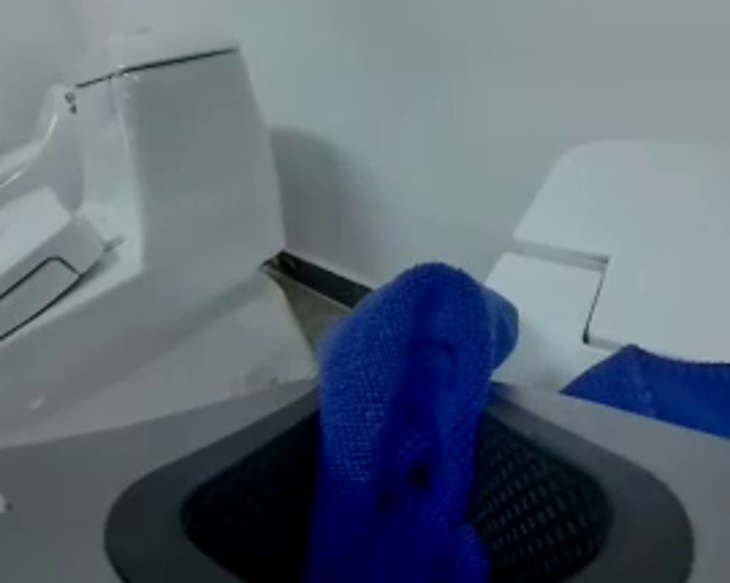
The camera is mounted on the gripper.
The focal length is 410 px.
Estimate depth: pixel [50, 348]. Answer in a sentence. Answer: It's roughly 0.448 m from the lens.
For this image, determine the depth of the cloth at [400, 532]. Tell me briefly. Answer: 0.092 m, roughly.
Pixel [389, 123] or pixel [652, 202]: which one is nearer the camera? Answer in a sentence. Answer: Pixel [652, 202] is closer.
Depth of pixel [386, 188] from the viewer? Tell me briefly. Answer: Looks like 0.648 m.
How far are pixel [389, 123] and pixel [386, 188] from each other? Answer in a sentence. Answer: That's roughly 0.116 m.
Taking 1 m as the threshold, is pixel [188, 253] beyond it from the camera? Answer: no
What's the depth to pixel [261, 334]? Answer in a sentence. Answer: That's 0.736 m.
Work out how far pixel [348, 267] is from the camera's viewpoint. Answer in a sentence. Answer: It's about 0.870 m away.
